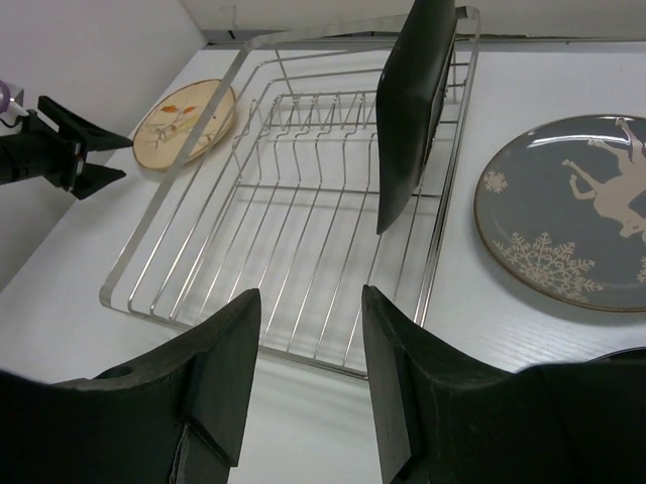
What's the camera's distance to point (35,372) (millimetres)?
~511 millimetres
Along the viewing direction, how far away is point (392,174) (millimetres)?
~315 millimetres
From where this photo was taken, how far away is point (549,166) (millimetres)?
~402 millimetres
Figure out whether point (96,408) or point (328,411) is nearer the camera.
point (96,408)
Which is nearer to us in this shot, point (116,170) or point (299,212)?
point (299,212)
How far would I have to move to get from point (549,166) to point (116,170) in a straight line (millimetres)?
~588 millimetres
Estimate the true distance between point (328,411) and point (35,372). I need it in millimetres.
~405 millimetres
